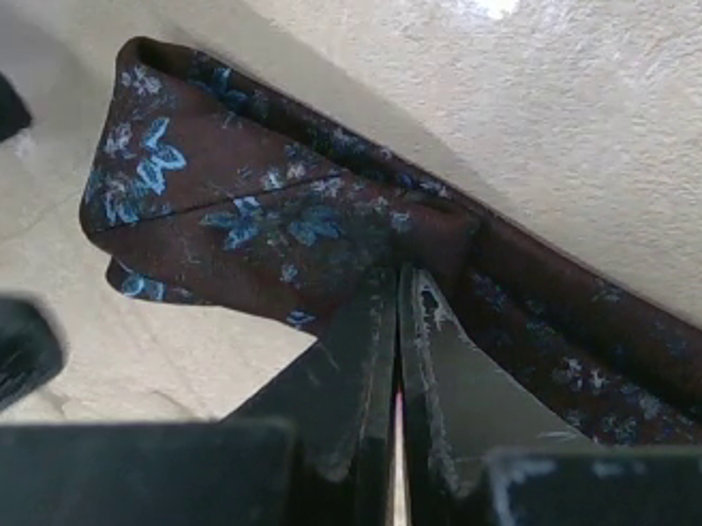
What's the depth to the point at column 533, row 3? (in millimeters)
128
Which of the two, the point at column 277, row 43 or the point at column 596, row 122, is further from the camera?
point at column 277, row 43
What's the camera's distance to the point at column 112, row 199? (in millimeters)
146
What's the length of the vector from the point at column 533, row 3 to the point at column 277, row 43? (in millimeters)
49
